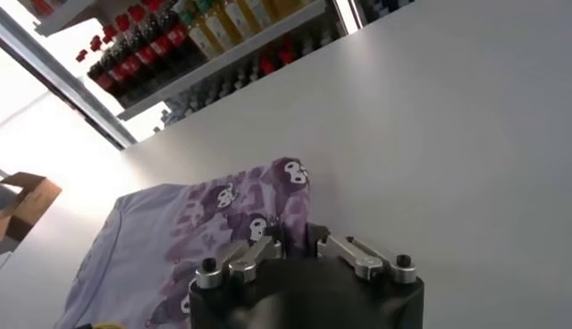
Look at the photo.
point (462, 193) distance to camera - 19 centimeters
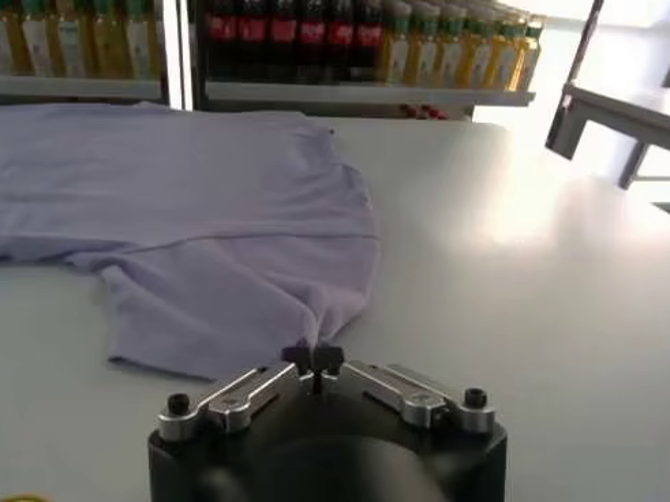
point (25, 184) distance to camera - 36 centimeters
